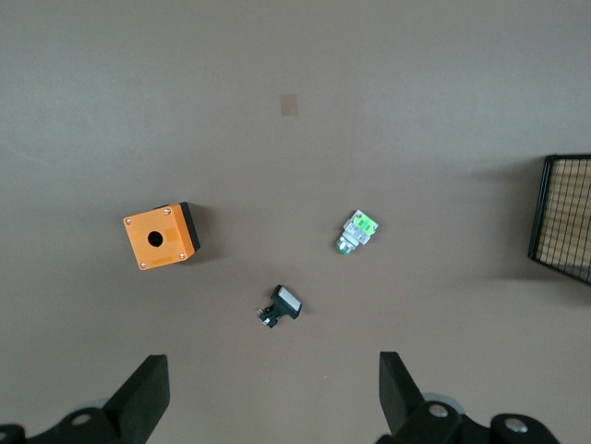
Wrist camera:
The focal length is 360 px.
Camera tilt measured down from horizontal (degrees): 80
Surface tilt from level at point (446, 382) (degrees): 0
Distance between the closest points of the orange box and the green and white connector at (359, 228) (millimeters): 203
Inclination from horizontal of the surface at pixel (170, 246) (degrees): 1
